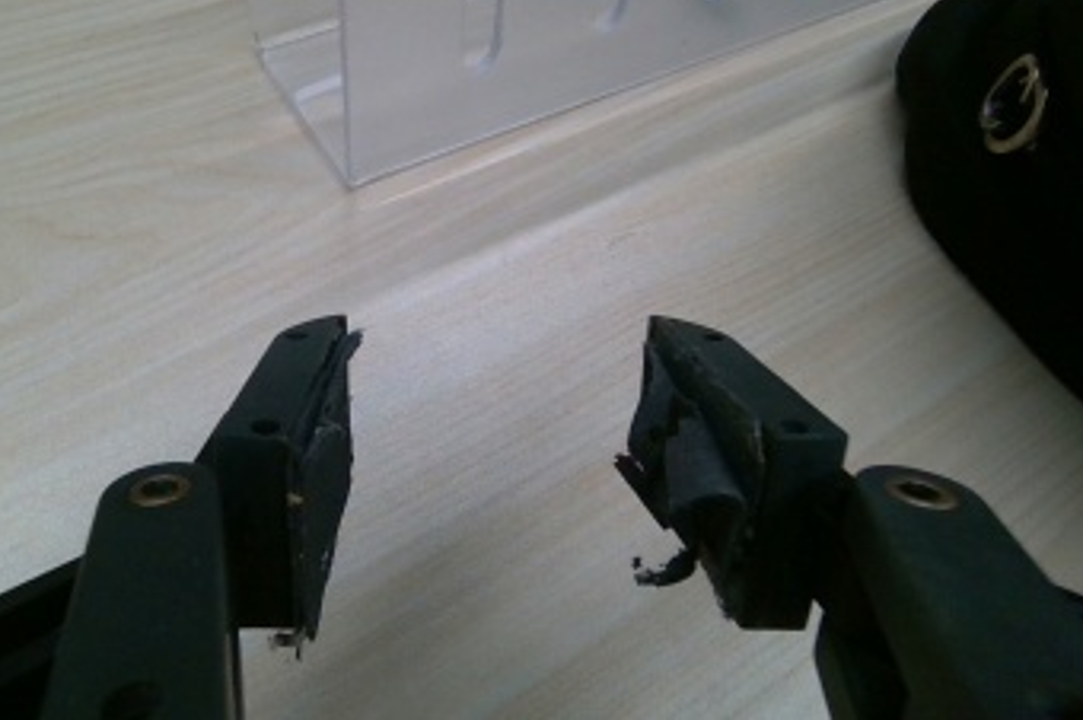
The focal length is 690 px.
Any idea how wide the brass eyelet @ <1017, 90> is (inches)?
0.6
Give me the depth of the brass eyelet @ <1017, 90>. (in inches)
7.3
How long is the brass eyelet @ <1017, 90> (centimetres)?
2.8
